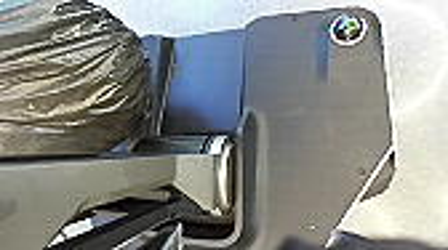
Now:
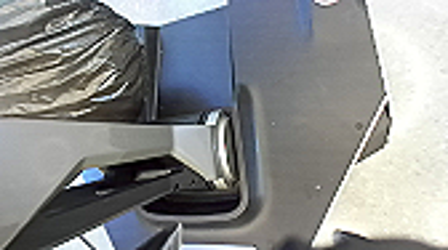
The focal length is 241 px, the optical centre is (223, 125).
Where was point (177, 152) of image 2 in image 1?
[177, 182]
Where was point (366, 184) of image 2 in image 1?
[361, 223]
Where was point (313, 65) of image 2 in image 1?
[323, 102]
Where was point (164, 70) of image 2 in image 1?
[174, 82]
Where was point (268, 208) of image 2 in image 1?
[258, 242]
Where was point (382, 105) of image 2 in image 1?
[387, 155]
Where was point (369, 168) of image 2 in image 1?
[366, 207]
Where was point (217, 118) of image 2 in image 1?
[221, 146]
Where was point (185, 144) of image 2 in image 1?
[186, 174]
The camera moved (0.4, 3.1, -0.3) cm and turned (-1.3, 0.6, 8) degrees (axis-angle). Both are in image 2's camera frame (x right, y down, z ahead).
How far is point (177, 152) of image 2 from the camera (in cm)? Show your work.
Same point in image 1: (177, 182)
Lens distortion: small
With the camera's turn undone = (177, 182) rotated by (1.3, -0.6, -8) degrees = (183, 182)
Disparity in y = 182 - 152 = 30 px
Pixels from centre = 182 - 125 = 57 px
Depth = (focal length · move down - pixels from centre · move ahead) / disparity = (241 · 3.1 - 57 · (-0.3)) / 30 = (747.1 - (-17.1)) / 30 = 764.2 / 30 = 25.5 cm
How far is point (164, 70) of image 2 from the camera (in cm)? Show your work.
Same point in image 1: (174, 82)
Lens distortion: small
With the camera's turn undone = (174, 82) rotated by (1.3, -0.6, -8) degrees = (165, 84)
Disparity in y = 84 - 70 = 14 px
Pixels from centre = 84 - 125 = -41 px
Depth = (focal length · move down - pixels from centre · move ahead) / disparity = (241 · 3.1 - (-41) · (-0.3)) / 14 = (747.1 - 12.3) / 14 = 734.8 / 14 = 52.5 cm
